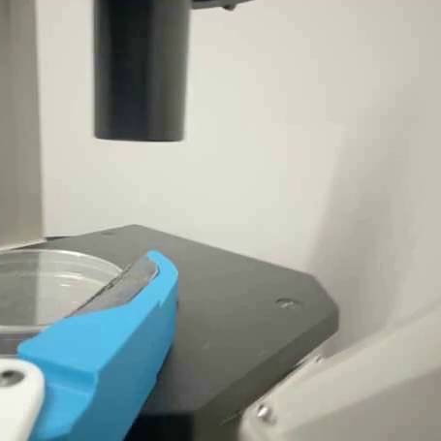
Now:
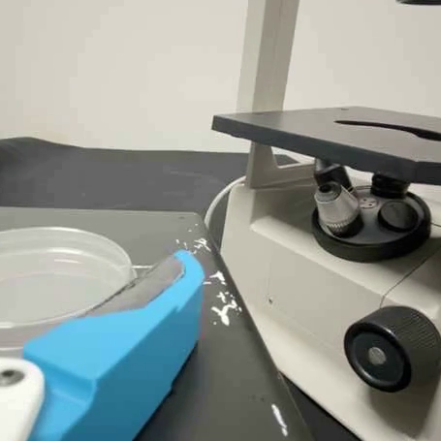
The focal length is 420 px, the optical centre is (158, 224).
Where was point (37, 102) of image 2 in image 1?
out of view
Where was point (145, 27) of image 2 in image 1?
out of view
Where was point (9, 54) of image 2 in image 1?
out of view
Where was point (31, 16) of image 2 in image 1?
out of view
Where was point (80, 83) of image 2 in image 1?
out of view
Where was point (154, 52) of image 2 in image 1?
out of view
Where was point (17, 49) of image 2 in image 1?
out of view
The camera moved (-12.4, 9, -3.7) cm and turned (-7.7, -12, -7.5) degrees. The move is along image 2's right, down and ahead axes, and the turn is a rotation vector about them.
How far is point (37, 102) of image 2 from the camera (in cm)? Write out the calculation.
Same point in image 1: out of view, so can't triangulate
Estimated depth ~ 77.8 cm
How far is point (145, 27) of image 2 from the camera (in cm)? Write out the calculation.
Same point in image 1: out of view, so can't triangulate
Estimated depth ~ 72.1 cm
